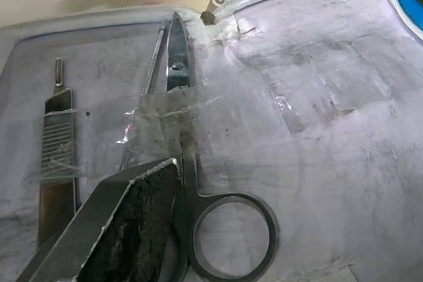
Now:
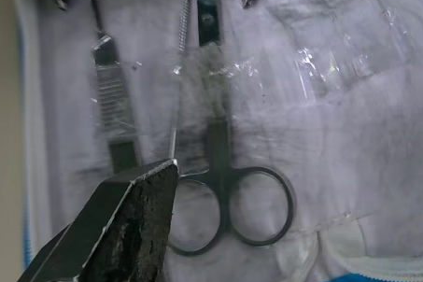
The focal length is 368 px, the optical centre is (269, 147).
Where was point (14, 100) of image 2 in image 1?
out of view
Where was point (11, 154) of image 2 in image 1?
out of view
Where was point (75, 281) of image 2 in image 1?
on the gripper
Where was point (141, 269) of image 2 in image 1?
on the gripper
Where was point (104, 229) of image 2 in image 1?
on the gripper
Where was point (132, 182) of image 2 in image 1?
on the gripper
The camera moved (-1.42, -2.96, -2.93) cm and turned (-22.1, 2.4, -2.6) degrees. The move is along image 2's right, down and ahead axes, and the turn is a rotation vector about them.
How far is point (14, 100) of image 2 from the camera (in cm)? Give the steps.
Same point in image 1: out of view, so can't triangulate
Estimated depth ≈ 13.2 cm
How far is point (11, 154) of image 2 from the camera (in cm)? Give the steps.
Same point in image 1: out of view, so can't triangulate
Estimated depth ≈ 12.4 cm
